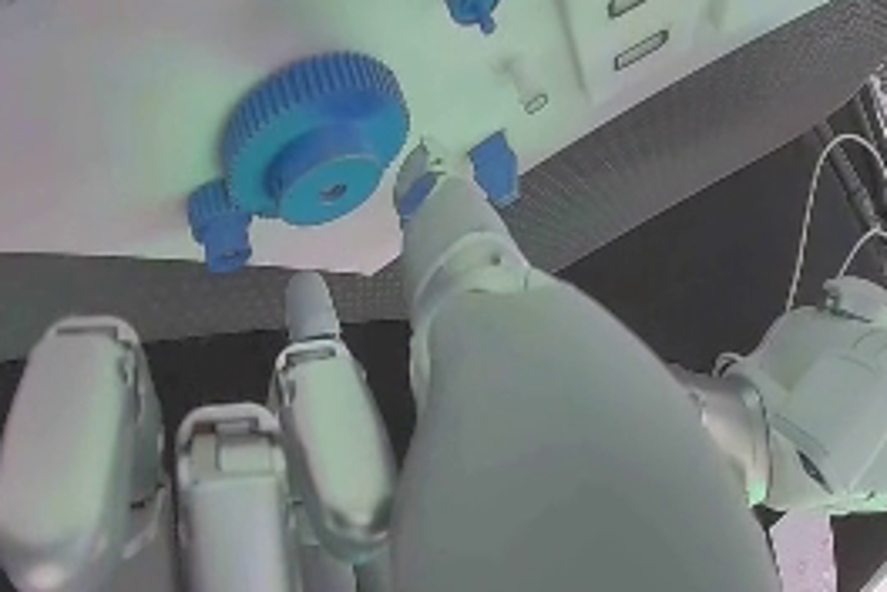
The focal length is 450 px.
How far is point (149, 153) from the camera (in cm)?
11.0
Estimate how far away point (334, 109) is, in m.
0.12
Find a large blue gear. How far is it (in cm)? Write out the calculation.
Location: (310, 142)
Edges: (290, 65), (338, 212)
Size in the image = √((338 - 290)² + (212 - 65)²) = 155 px
Real size ≈ 4.4 cm
Depth = focal length × real size / size in the image = 450 × 4.4 / 155 = 12.8 cm
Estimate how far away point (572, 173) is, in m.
0.30
